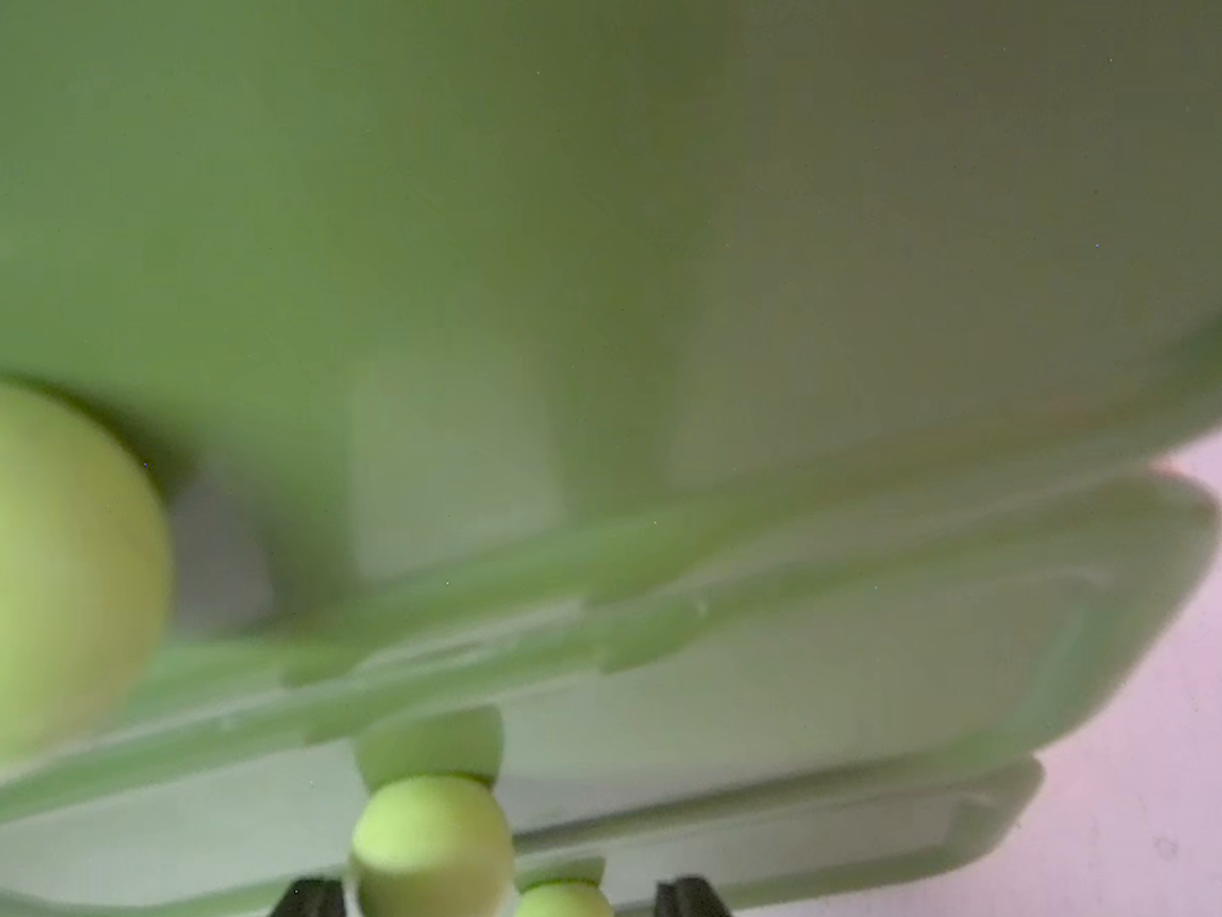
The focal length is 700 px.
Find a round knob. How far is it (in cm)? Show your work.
Position in the image: (430, 841)
Edges: (351, 866), (514, 866)
Span in the image = 514 - 351 = 163 px
Real span ≈ 2.3 cm
Depth = focal length × real span / span in the image = 700 × 2.3 / 163 = 9.9 cm
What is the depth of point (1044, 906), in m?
0.167
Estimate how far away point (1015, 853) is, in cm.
17.4
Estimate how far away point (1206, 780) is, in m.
0.169
